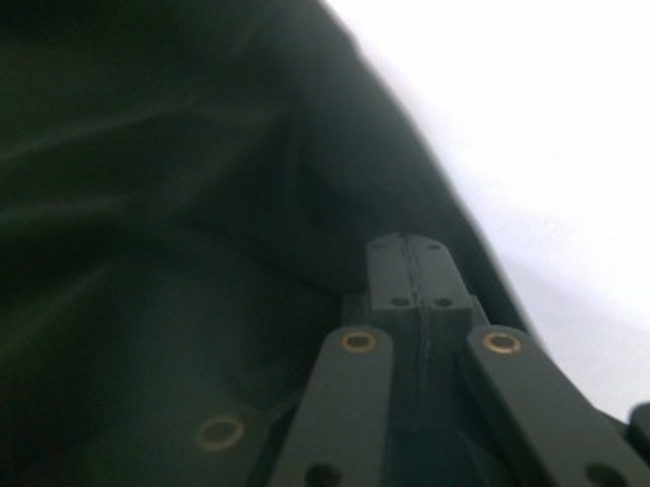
Q1. Give me the range from the camera to the point at (644, 274). In centimetres, please.
A1. about 12 centimetres

Q2. Give me the range from the camera to the point at (543, 147). In centimetres, please.
A2. about 14 centimetres

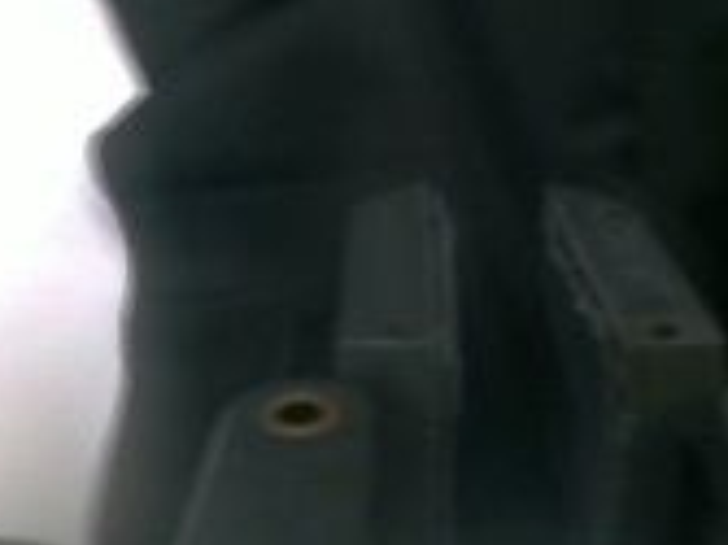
Q3. Give me the range from the camera to the point at (507, 481). In centimetres, please.
A3. about 9 centimetres

Q4. Give me the range from the camera to the point at (76, 58). In centimetres, please.
A4. about 13 centimetres

